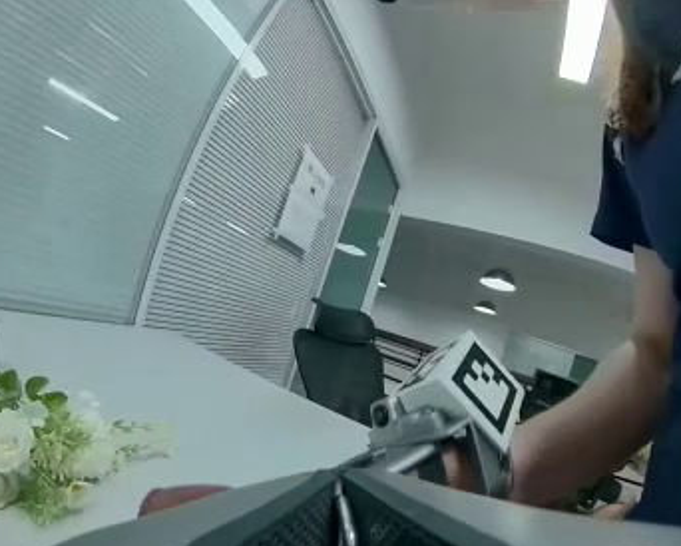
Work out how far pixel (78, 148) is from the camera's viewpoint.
0.62 m

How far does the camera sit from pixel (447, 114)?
3.11 m

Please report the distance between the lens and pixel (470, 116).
3.01 m

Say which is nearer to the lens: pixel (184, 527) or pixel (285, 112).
pixel (184, 527)

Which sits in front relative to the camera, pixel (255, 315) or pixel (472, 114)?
pixel (255, 315)

